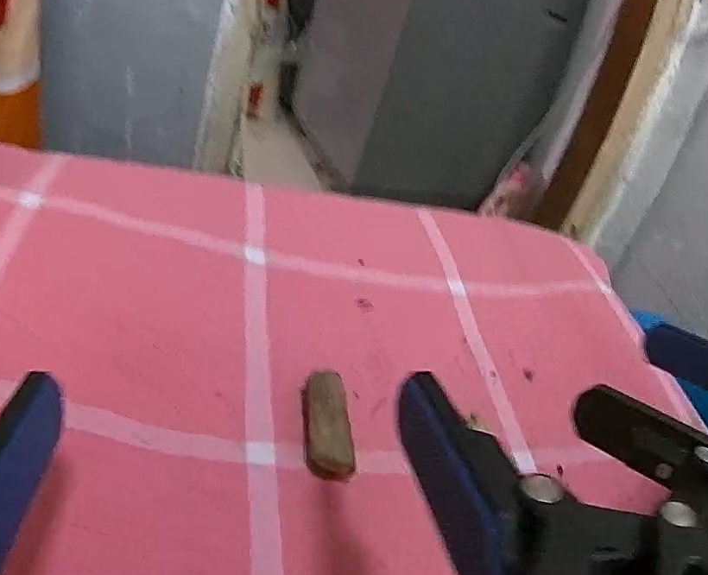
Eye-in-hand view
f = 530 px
From the viewpoint of this photo, the spot at <209, 84> is 600 millimeters away.
Measured from the camera, the farther of the spot at <590, 9> and the spot at <635, 130> is the spot at <590, 9>.
Between the spot at <475, 175> and the spot at <74, 12>, the one that comes first in depth is the spot at <74, 12>.
The spot at <402, 106> has a depth from the camera of 1102 millimeters.
The photo places the spot at <5, 262> at a depth of 171 millimeters.
